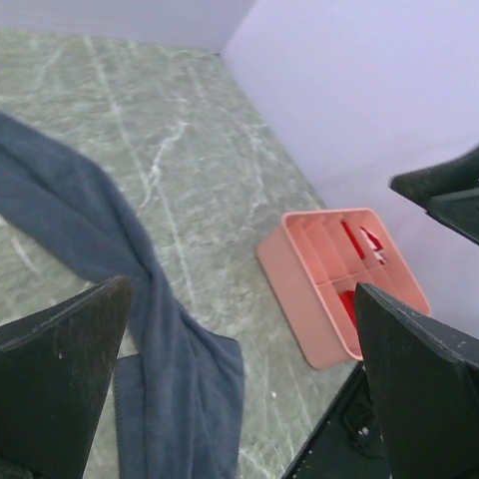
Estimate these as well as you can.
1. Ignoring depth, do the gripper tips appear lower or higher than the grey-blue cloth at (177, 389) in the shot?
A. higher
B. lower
A
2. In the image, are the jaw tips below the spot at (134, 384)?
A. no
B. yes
A
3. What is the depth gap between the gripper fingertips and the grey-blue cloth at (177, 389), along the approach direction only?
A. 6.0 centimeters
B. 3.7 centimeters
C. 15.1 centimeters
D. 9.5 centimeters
A
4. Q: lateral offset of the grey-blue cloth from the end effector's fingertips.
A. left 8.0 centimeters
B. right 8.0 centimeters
A
